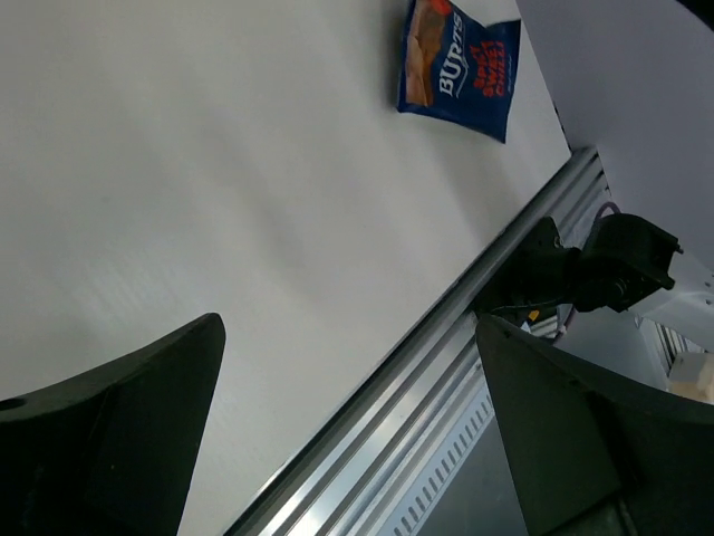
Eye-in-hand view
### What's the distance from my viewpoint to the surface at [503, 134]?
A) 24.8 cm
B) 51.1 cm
B)

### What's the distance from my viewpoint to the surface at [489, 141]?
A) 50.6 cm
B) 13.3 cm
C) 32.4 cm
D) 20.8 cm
A)

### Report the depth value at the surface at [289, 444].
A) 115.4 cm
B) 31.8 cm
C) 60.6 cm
B)

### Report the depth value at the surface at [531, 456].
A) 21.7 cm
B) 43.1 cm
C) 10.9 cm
C)

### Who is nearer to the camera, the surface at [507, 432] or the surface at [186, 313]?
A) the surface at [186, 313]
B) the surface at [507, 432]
B)

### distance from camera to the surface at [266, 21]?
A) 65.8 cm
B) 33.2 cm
B)

